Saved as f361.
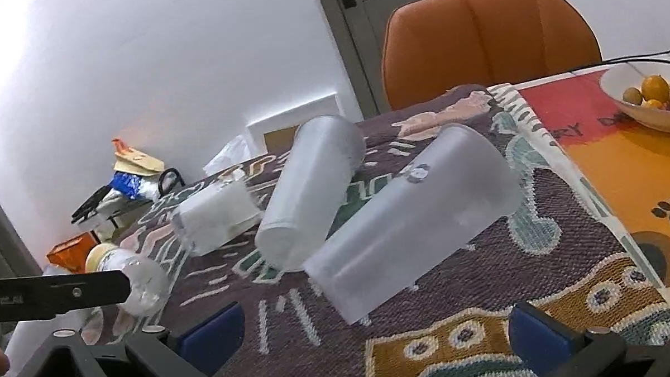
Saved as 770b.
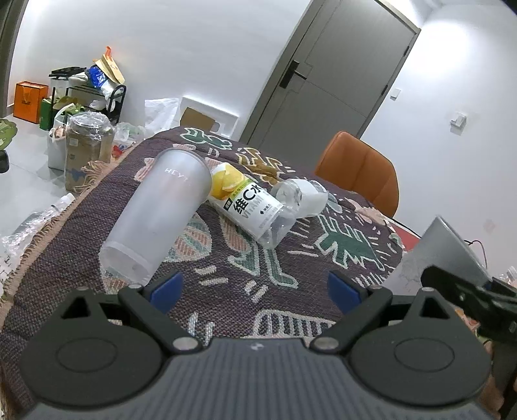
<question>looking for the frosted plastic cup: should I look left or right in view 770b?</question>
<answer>left</answer>
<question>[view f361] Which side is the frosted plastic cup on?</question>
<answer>right</answer>
